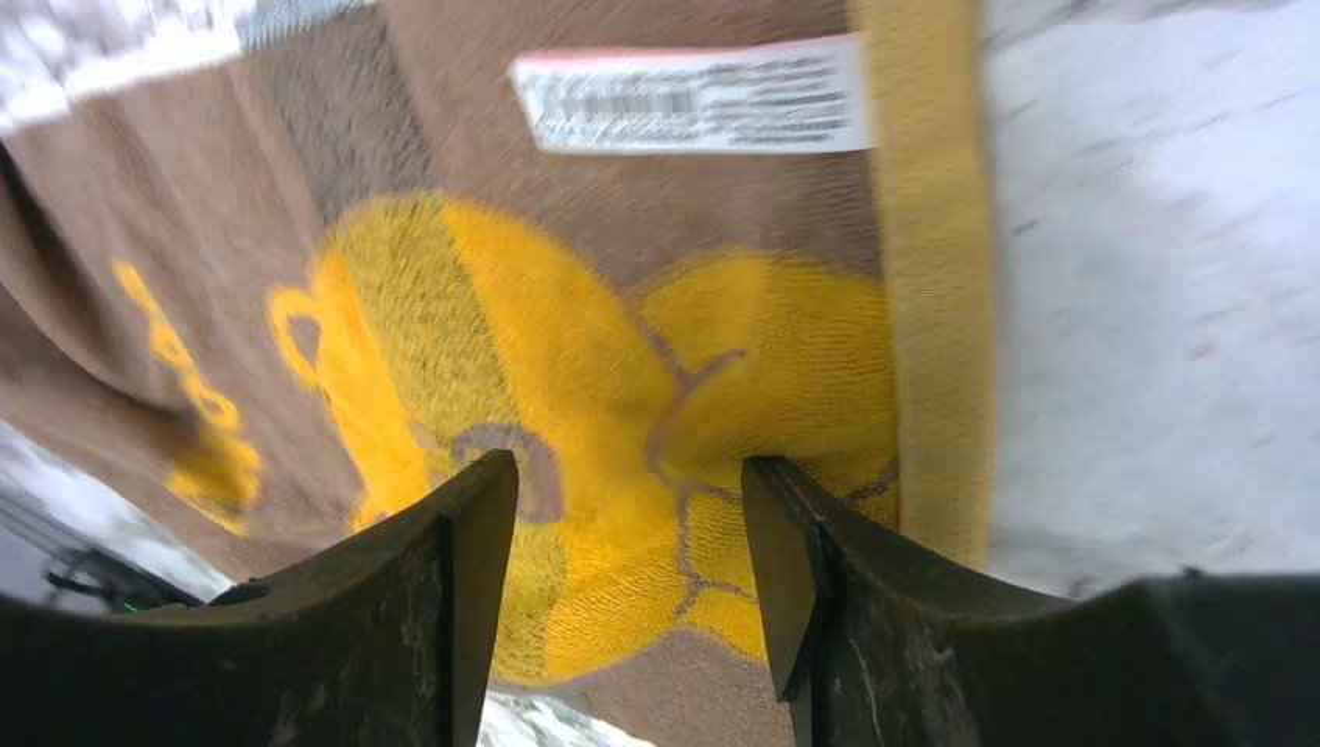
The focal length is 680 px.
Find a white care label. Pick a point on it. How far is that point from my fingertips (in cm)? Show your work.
Where the fingertips would meet: pixel (634, 461), depth ≈ 14.9 cm
White care label: pixel (754, 100), depth ≈ 11.0 cm
Ahead = object depth - fingertip depth = 11.0 - 14.9 = -3.9 cm
Right of the fingertips ≈ 2.1 cm
Down from the fingertips ≈ -6.4 cm
Total distance = √(ahead² + right² + down²) = √((-3.9)² + 2.1² + (-6.4)²) = 7.8 cm
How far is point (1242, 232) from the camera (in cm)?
9.0
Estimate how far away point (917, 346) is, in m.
0.117
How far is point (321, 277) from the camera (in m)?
0.193
